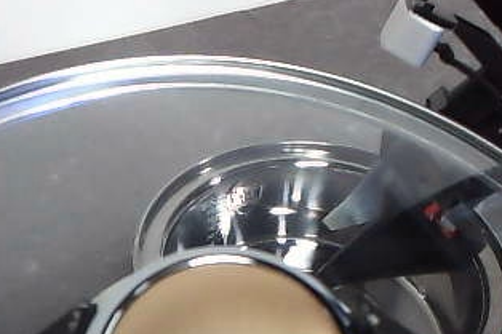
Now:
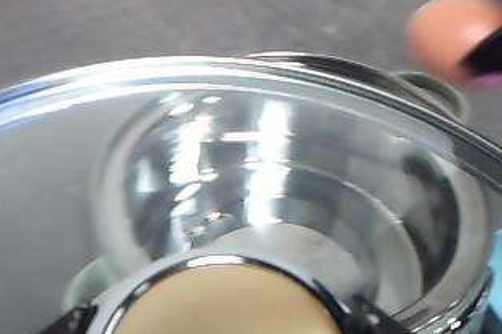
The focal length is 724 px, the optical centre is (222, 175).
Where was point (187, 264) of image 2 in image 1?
moved
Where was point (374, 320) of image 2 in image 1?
on the gripper
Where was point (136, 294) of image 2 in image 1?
moved
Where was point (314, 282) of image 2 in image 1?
moved
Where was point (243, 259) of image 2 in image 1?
moved
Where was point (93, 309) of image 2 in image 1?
on the gripper
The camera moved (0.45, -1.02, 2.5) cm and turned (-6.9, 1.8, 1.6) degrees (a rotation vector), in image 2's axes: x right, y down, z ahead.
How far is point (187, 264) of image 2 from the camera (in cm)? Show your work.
In image 1: it moved, so can't triangulate
Estimated depth ≈ 11.4 cm
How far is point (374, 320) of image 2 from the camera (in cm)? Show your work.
In image 1: it moves with the camera, so can't triangulate
Estimated depth ≈ 11.7 cm
